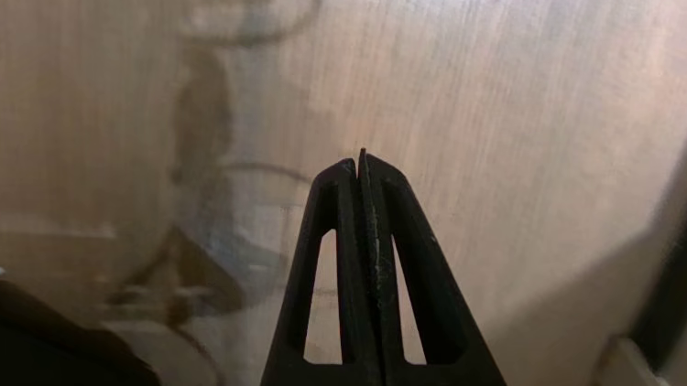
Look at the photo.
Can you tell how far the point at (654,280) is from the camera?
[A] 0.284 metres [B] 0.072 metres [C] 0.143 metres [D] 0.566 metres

[D] 0.566 metres

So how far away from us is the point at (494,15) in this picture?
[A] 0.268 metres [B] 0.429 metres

[B] 0.429 metres

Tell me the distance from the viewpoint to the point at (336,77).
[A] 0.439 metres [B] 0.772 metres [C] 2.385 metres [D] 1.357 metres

[A] 0.439 metres

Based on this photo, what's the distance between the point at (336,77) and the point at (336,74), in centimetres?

0.2 centimetres

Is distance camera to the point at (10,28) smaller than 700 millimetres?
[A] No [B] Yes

[B] Yes

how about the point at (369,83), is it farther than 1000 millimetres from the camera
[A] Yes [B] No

[B] No

